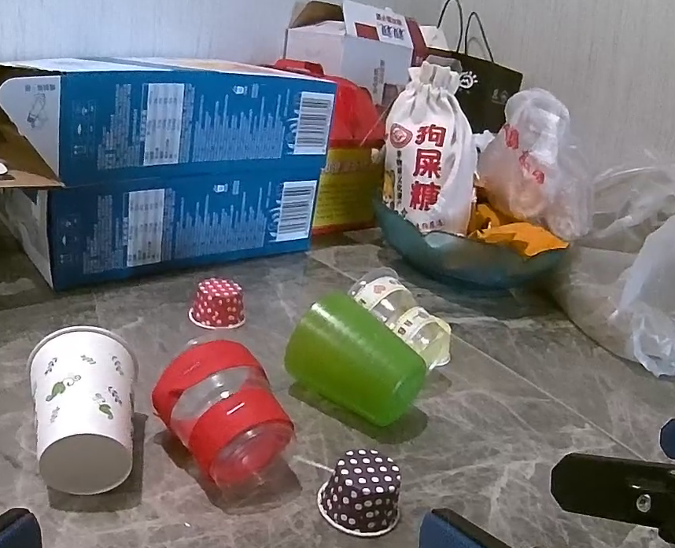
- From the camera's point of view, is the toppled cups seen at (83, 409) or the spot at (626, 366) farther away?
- Looks like the spot at (626, 366).
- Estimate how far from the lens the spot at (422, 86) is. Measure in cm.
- Depth: 65.7 centimeters.
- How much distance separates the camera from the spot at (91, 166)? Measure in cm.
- Maybe 47.8 centimeters.
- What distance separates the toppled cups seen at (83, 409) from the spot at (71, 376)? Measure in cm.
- Around 2.5 centimeters, point to point.
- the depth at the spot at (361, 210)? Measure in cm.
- Roughly 79.3 centimeters from the viewpoint.
